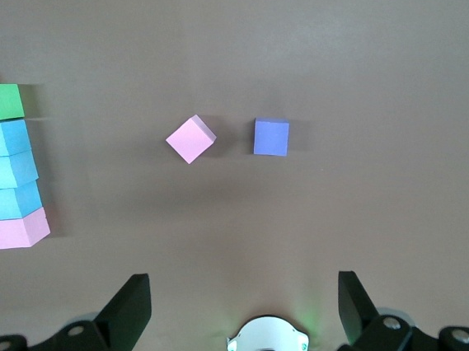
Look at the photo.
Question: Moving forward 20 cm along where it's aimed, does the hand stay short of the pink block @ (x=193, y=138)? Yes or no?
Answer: yes

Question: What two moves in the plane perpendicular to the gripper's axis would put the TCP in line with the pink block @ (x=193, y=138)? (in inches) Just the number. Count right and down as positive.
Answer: [-4.4, -2.2]

